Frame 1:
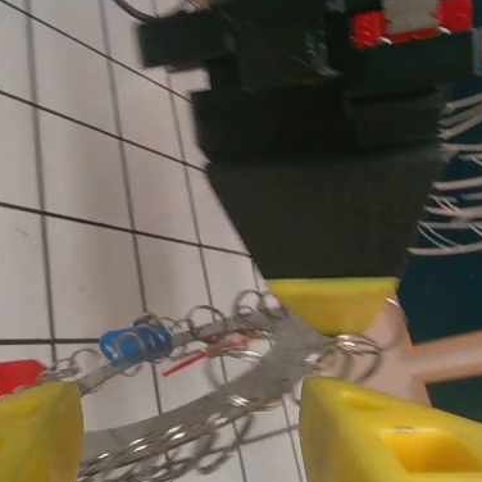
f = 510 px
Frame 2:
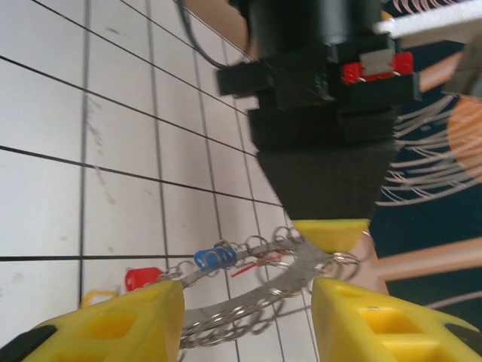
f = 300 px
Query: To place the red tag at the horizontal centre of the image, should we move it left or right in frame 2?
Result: right
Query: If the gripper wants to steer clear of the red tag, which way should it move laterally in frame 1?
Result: right
